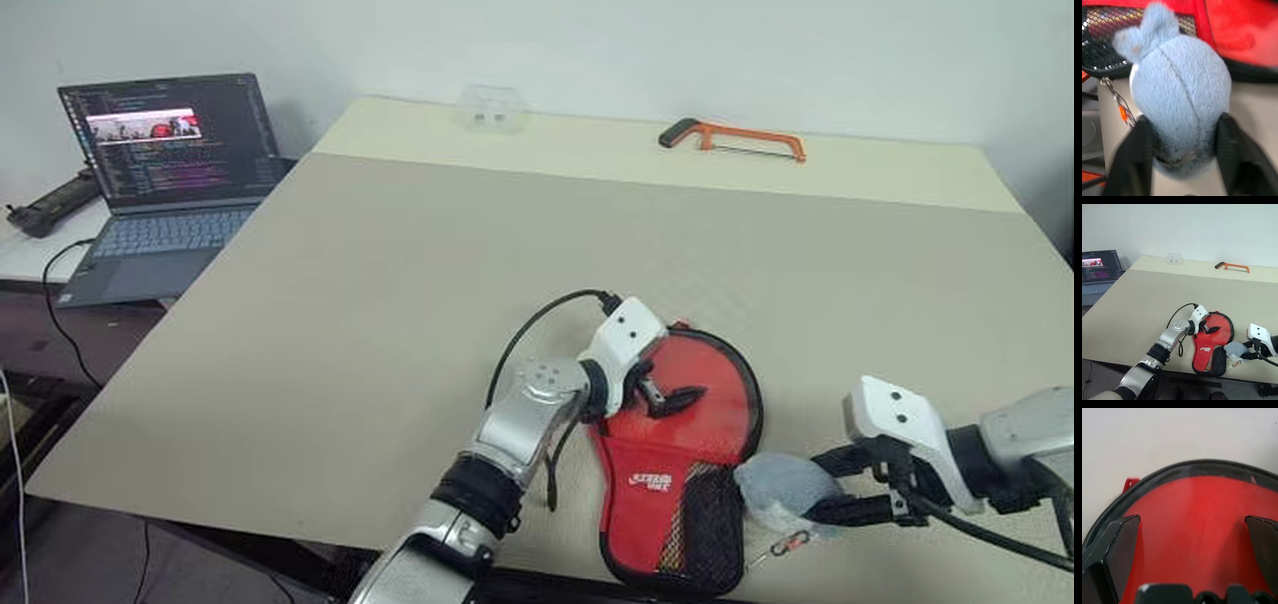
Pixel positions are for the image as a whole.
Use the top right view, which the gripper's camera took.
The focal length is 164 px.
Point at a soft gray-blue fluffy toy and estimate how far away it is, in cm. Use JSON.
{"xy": [1176, 96], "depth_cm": 7.4}
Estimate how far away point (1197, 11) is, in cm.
14.9
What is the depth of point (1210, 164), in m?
0.09
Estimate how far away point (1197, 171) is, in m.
0.09
